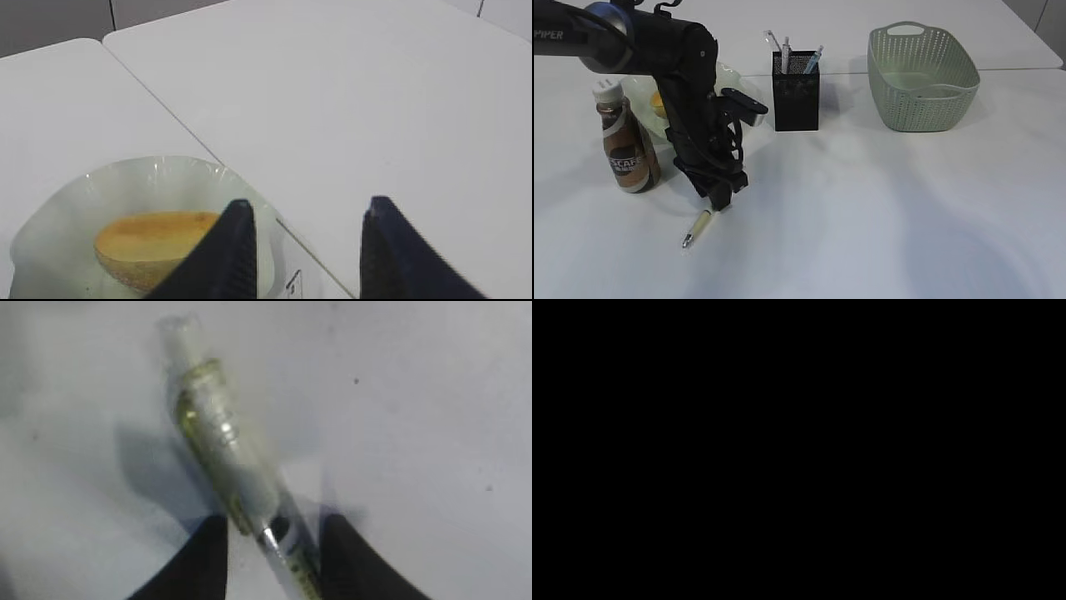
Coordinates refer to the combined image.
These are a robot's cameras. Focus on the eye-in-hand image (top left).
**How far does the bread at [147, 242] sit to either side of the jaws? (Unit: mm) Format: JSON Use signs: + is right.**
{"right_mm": -129}

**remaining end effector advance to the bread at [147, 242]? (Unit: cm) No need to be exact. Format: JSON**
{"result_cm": 26}

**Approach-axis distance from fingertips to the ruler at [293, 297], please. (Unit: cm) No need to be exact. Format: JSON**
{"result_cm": 27}

